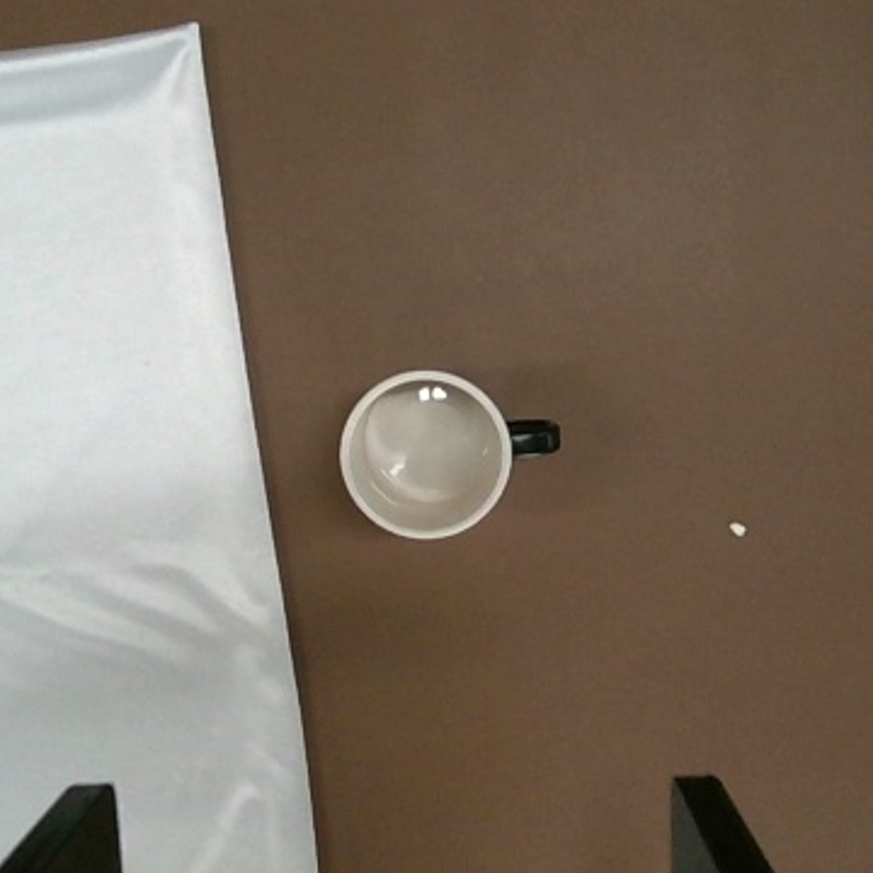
Input: How far forward along the approach axis does the mug @ (430,454) sit relative to the gripper's fingertips in metres?
Output: 0.449 m
Input: vertical offset of the mug @ (430,454) from the tool axis in the gripper's frame in metres?
Output: up 0.007 m
